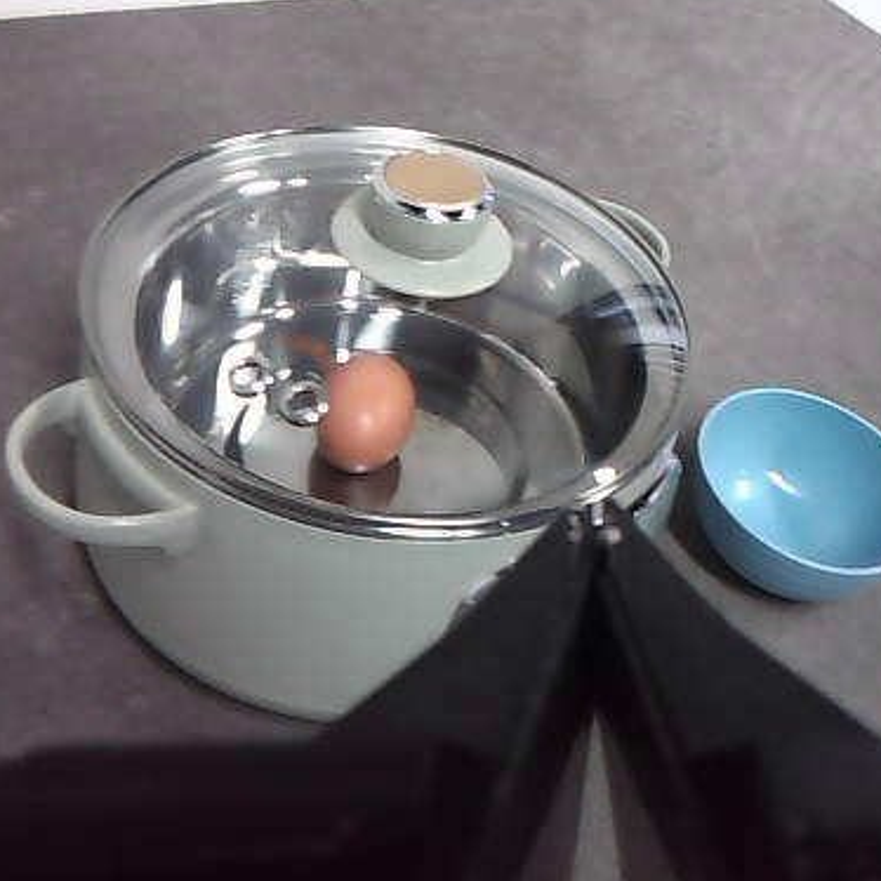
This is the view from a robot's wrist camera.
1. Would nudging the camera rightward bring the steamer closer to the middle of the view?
no
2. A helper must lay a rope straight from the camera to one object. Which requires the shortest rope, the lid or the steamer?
the steamer
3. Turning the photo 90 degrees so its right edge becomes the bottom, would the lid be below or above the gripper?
above
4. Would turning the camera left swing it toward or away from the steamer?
toward
